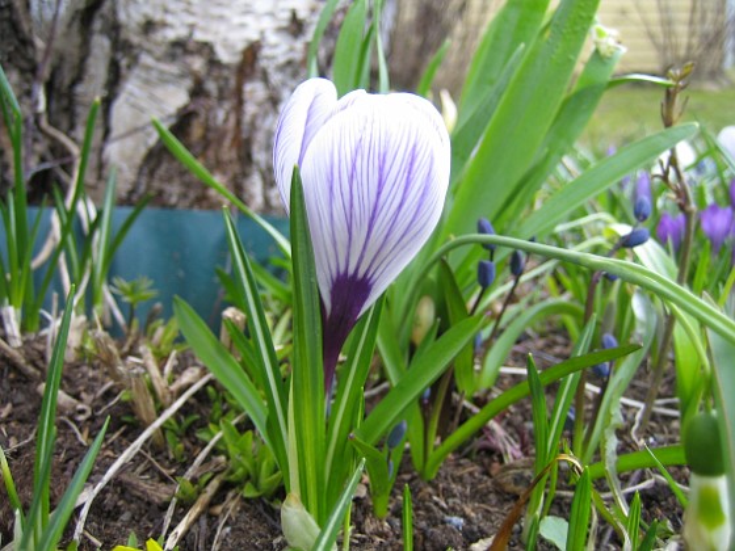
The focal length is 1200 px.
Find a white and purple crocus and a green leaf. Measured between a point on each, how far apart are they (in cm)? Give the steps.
White and purple crocus: pixel (362, 192), depth ≈ 30.5 cm
Green leaf: pixel (306, 362), depth ≈ 32.0 cm
Gap in the image plane ≈ 4.7 cm
Depth gap = 32.0 - 30.5 = 1.5 cm
Straight-line distance = √(gap in the image plane² + depth gap²) = √(4.7² + 1.5²) = 4.9 cm
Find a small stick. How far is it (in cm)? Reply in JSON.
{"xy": [134, 451], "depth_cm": 38.5}
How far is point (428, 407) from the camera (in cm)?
40.4
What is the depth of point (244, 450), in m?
0.376
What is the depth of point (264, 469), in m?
0.369
